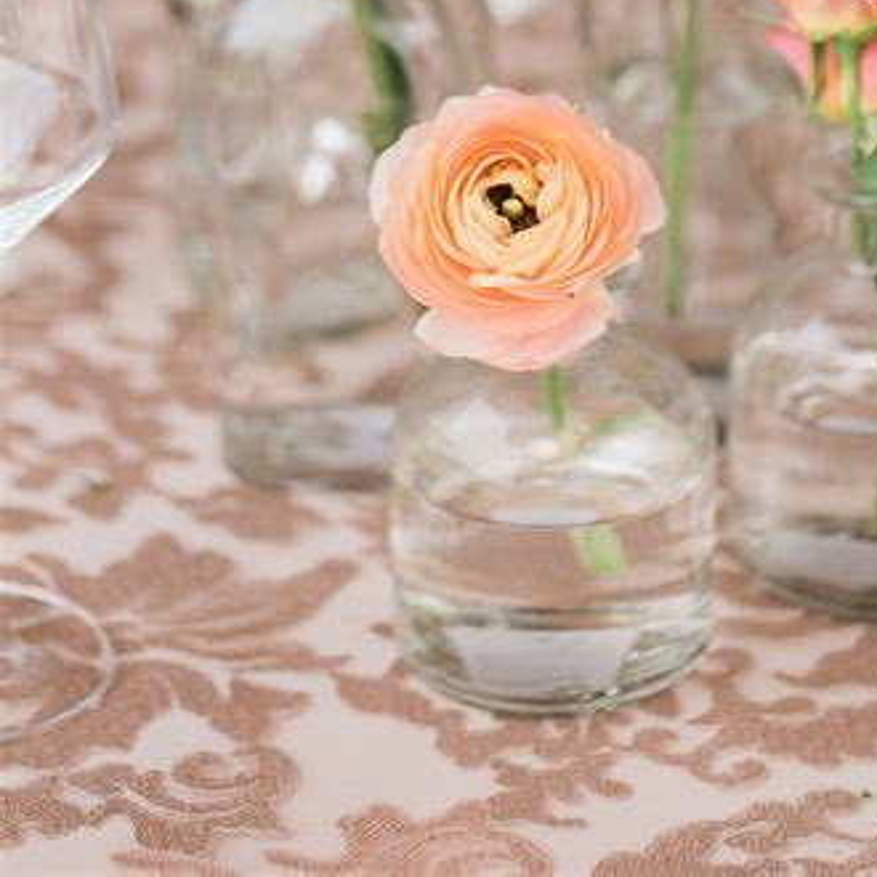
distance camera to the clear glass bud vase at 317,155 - 108.5 cm
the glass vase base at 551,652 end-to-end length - 6.3 cm
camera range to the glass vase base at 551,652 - 95.4 cm
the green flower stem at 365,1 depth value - 105.7 cm
